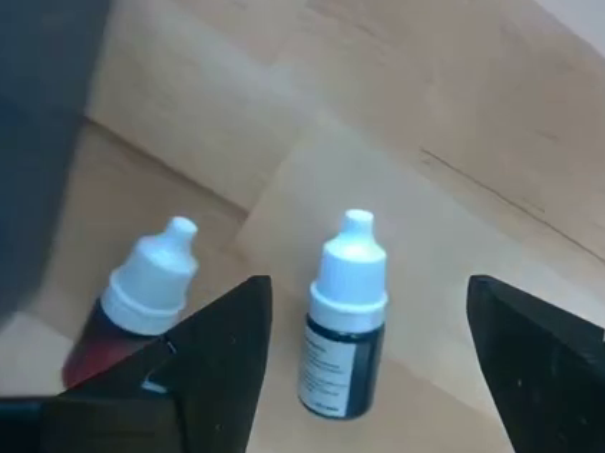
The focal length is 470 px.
Suppose the white-capped bottle at <346, 317> gets packed so it sits right over the white cap at <142, 300>. In the photo, does the white-capped bottle at <346, 317> move left or right? Answer: left
Seen from the reverse side of a transparent slide of this photo, which side of the white-capped bottle at <346, 317> is the white cap at <142, 300> on: left or right? Answer: right
